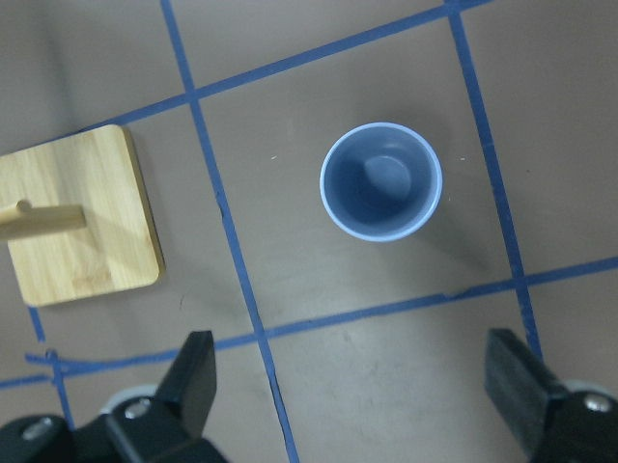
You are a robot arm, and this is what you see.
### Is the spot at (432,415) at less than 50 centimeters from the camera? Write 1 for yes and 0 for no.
1

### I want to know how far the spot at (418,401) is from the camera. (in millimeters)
414 millimeters

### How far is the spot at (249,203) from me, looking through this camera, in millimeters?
421 millimeters

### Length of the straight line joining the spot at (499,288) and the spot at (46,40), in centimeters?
48.6 centimeters

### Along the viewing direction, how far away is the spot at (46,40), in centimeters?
43.9 centimeters

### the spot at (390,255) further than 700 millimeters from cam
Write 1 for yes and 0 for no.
0

